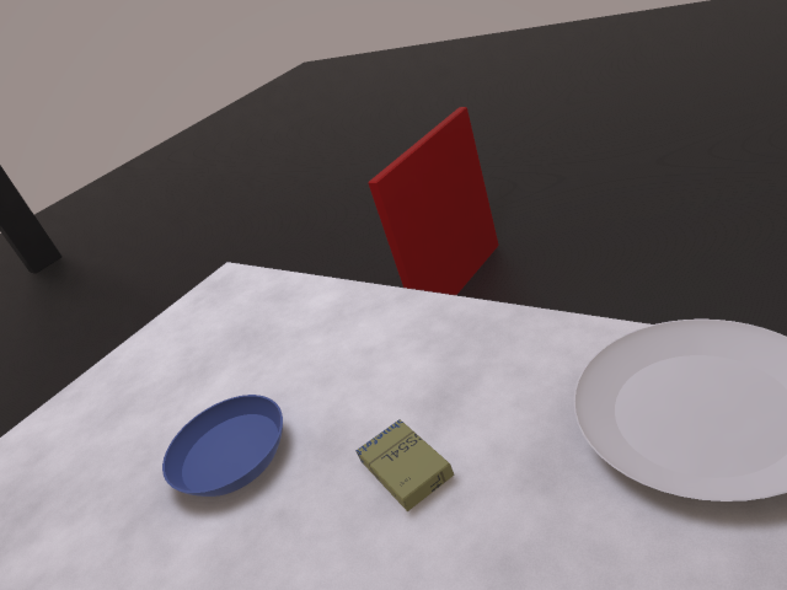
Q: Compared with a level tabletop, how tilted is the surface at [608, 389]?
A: Around 23°.
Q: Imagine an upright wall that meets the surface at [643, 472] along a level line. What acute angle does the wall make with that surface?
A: Around 63°.
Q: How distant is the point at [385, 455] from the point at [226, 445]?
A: Around 14.4 centimeters.
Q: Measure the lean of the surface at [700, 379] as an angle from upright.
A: Around 90°.
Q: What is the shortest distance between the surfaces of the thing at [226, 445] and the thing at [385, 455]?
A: Around 6.4 centimeters.
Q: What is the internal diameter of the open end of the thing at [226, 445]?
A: Around 9.4 centimeters.
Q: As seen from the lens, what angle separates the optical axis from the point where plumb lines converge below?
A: Around 58°.
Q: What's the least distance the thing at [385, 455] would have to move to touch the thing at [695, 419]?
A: Around 8.5 centimeters.
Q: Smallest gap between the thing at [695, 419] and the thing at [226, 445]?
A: Around 21.3 centimeters.
